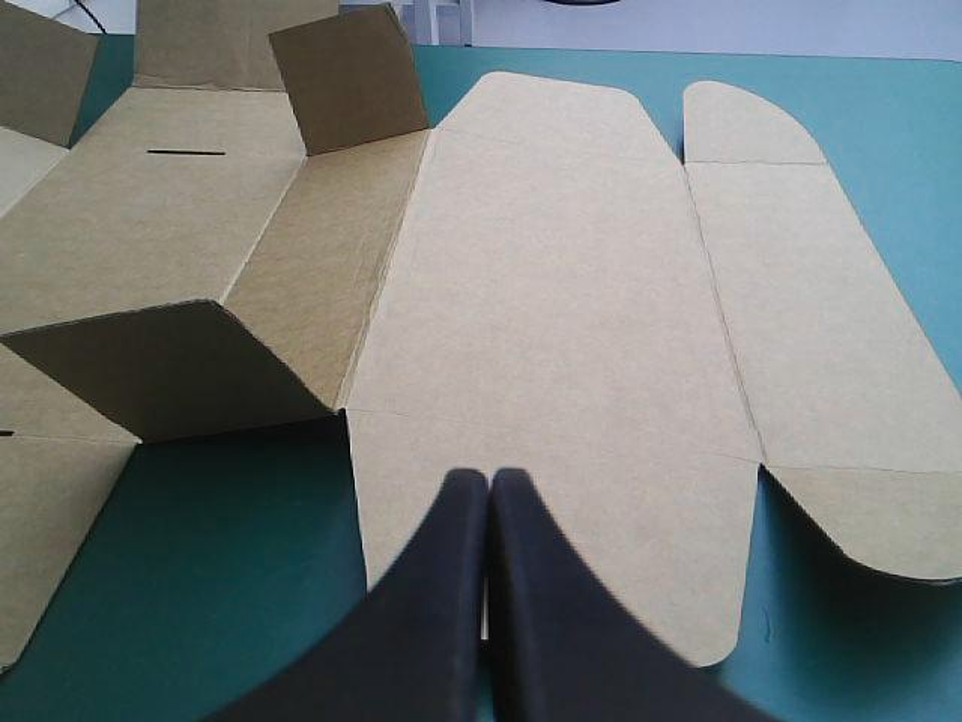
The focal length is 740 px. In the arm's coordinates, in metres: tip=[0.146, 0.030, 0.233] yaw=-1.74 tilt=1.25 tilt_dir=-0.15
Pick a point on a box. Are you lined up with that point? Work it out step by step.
Box: at (556, 269)
Where the gripper would land if lowered straight down: below the image
Gap right in the image: about 0.035 m
Gap up in the image: about 0.261 m
Image right, in the arm's axes = (cos(yaw), sin(yaw)) = (cos(-1.74), sin(-1.74)) = (-0.168, -0.986)
Image up, in the arm's axes = (-sin(yaw), cos(yaw)) = (0.986, -0.168)
Move = gap right * image right + gap up * image up = 0.035 * (-0.168, -0.986) + 0.261 * (0.986, -0.168) = (0.251, -0.078) m
Target = tip + move = (0.146, 0.030) + (0.251, -0.078) = (0.397, -0.048) m
Length of the move = sqrt(0.251^2 + (-0.078)^2) = 0.263 m
Lined up (within 0.02 m)? 0.263 >= 0.02, so no
